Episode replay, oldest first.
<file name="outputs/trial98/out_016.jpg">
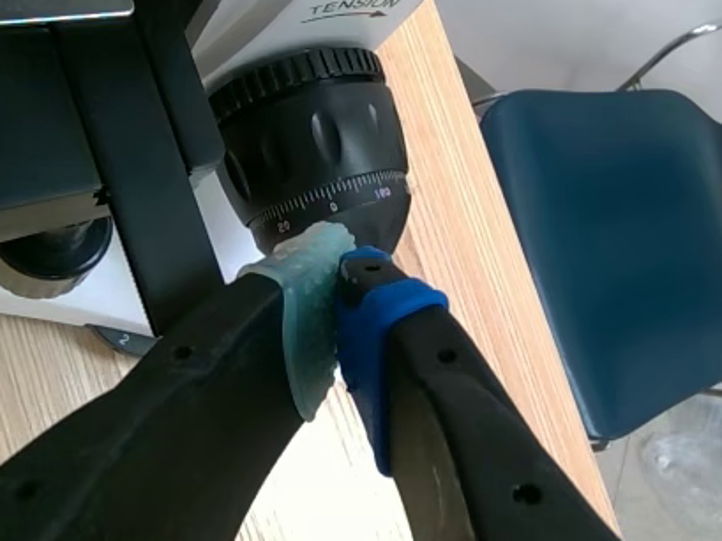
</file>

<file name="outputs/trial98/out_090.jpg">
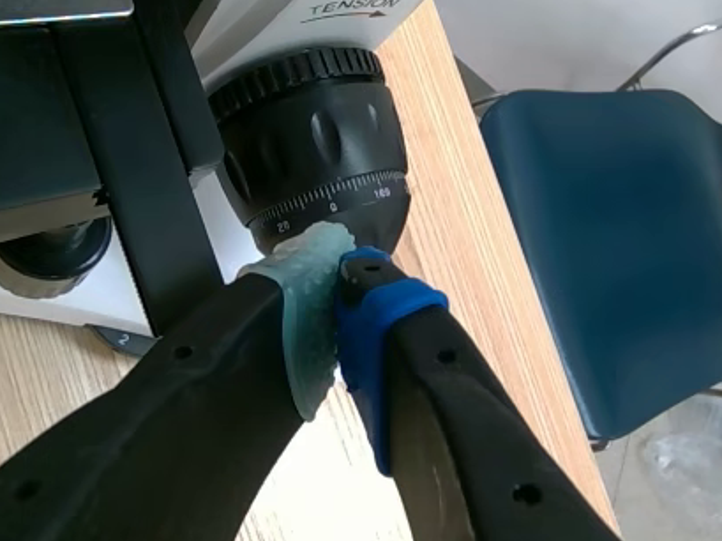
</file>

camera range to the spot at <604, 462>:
1384 millimetres
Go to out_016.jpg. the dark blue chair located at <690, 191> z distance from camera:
979 millimetres
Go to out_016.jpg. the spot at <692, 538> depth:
1455 millimetres
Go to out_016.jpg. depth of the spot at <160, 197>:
122 millimetres
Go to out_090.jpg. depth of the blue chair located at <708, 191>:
994 millimetres
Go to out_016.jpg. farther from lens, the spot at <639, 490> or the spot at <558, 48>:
the spot at <639, 490>
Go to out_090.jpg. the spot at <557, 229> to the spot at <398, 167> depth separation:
650 millimetres
